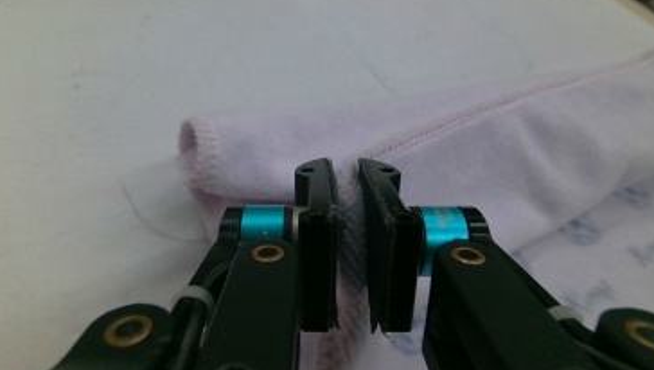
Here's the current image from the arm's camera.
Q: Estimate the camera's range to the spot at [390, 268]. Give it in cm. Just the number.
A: 8.2
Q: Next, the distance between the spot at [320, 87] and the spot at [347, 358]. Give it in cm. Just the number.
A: 14.6
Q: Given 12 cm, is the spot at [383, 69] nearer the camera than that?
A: nope
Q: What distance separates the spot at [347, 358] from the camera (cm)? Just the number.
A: 9.9
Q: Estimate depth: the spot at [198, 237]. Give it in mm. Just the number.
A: 143
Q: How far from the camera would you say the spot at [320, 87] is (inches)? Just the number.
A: 8.2
